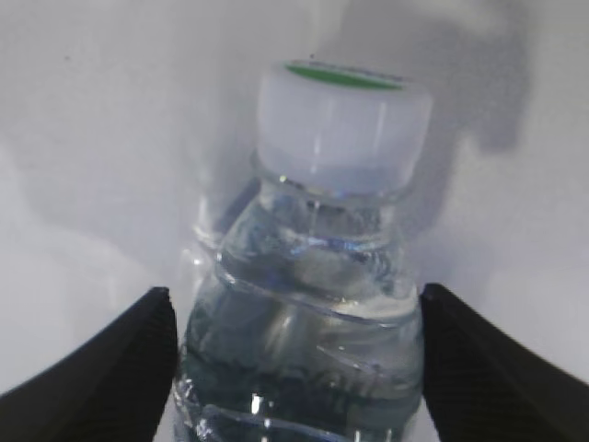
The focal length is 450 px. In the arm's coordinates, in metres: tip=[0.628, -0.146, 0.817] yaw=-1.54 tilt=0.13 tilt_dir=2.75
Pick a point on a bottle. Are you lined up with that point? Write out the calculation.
Bottle: pixel (301, 349)
Going straight down, the gripper lands at: (291, 297)
Error right in the picture ≈ 0.003 m
Error up in the picture ≈ 0.008 m (measured in the arm's xy plane; from this camera angle, the point appears below the landing spot)
Picture right, in the arm's axes = (cos(yaw), sin(yaw)) = (cos(-1.54), sin(-1.54)) = (0.031, -1.000)
Picture up, in the arm's axes = (-sin(yaw), cos(yaw)) = (1.000, 0.031)
Move = error right · picture right + error up · picture up = 0.003 · (0.031, -1.000) + 0.008 · (1.000, 0.031) = (0.008, -0.003) m
Target = tip + move = (0.628, -0.146) + (0.008, -0.003) = (0.636, -0.149) m
Length of the move = √(0.008² + (-0.003)²) = 0.009 m
Lined up (within 0.02 m)? 0.009 < 0.02, so yes
